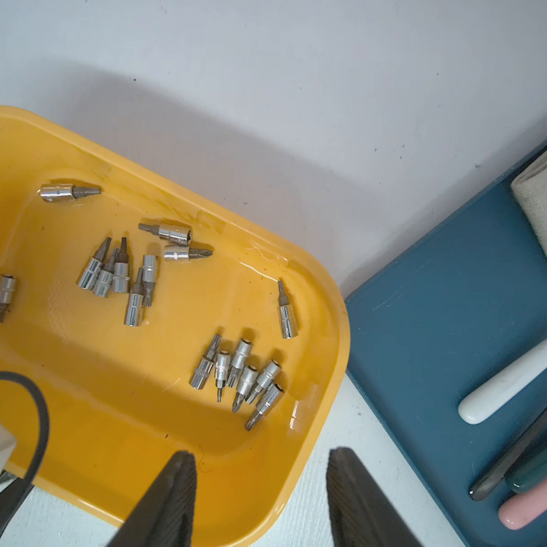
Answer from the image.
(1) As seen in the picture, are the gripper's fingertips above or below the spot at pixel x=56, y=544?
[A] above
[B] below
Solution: [A]
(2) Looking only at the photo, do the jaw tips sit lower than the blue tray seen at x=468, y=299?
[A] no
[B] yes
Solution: [B]
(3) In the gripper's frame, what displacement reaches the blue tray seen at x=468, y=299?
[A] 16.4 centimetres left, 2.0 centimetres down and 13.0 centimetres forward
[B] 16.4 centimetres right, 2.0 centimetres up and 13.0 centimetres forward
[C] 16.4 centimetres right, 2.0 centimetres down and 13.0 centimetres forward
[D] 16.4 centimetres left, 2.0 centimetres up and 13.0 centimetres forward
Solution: [C]
